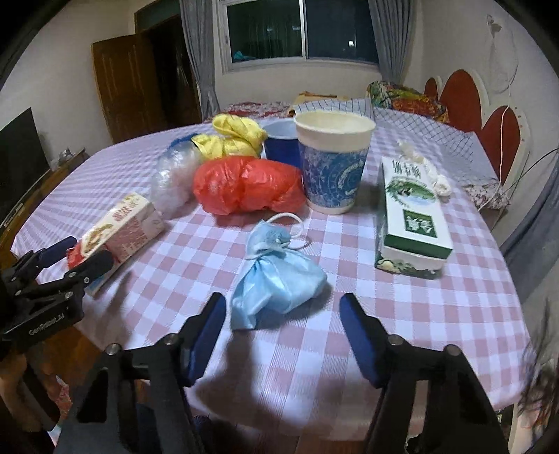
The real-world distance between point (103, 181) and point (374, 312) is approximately fifty-two centimetres.
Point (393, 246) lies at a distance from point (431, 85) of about two hundred fourteen centimetres.
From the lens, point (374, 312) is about thirteen centimetres away.
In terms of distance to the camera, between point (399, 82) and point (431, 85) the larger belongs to point (399, 82).
